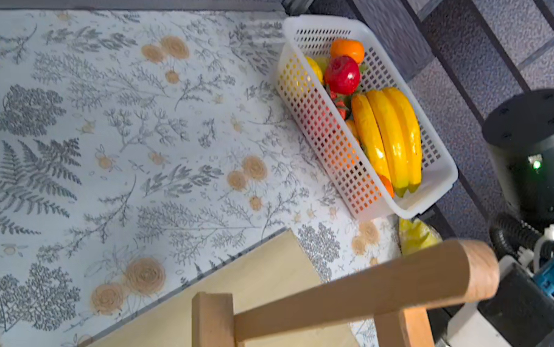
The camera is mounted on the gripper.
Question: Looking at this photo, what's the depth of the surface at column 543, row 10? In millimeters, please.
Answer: 593 mm or so.

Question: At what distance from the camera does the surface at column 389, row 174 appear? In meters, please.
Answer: About 0.686 m.

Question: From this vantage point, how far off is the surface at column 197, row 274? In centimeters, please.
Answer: It's roughly 49.6 cm from the lens.

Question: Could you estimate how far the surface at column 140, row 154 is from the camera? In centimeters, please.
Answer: I'd say 53.4 cm.

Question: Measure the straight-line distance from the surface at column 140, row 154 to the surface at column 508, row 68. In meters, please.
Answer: Just about 0.585 m.

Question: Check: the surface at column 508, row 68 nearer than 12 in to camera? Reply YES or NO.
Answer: NO.

